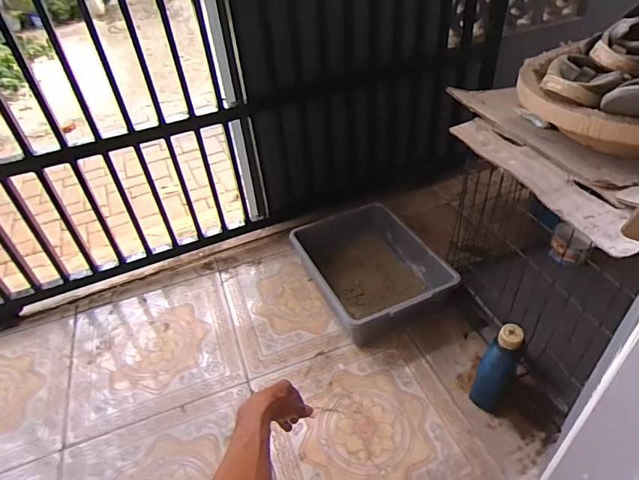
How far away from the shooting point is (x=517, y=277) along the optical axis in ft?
2.776

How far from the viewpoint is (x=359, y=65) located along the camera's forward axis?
47.55 inches

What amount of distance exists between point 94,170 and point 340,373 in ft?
5.329

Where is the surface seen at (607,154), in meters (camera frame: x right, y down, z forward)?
(0.465, -0.138, 0.683)

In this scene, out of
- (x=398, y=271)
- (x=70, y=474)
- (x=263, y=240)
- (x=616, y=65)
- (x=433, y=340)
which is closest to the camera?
(x=616, y=65)

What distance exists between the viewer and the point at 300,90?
1149 millimetres

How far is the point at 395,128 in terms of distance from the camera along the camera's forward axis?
4.552 feet

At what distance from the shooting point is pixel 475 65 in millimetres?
1365

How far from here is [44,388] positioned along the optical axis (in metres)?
1.021

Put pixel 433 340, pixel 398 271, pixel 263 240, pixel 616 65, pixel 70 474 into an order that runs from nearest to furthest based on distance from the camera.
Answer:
pixel 616 65
pixel 70 474
pixel 433 340
pixel 398 271
pixel 263 240

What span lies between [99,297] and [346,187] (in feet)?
2.725

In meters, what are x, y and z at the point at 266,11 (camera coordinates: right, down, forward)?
(-0.126, -0.546, 1.012)

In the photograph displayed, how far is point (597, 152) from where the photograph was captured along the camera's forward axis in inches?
27.17

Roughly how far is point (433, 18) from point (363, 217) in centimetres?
60.3

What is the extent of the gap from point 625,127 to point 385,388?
66.2 centimetres

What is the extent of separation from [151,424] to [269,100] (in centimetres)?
84.5

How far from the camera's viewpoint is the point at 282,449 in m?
0.838

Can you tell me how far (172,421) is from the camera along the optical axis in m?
0.933

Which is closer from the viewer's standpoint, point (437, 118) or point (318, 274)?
point (318, 274)

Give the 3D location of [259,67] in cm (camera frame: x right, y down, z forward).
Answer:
(-15.4, -44.1, 108.0)

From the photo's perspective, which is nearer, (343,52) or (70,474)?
(70,474)

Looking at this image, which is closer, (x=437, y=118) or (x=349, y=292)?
(x=349, y=292)

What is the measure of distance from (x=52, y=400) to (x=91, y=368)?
0.107m
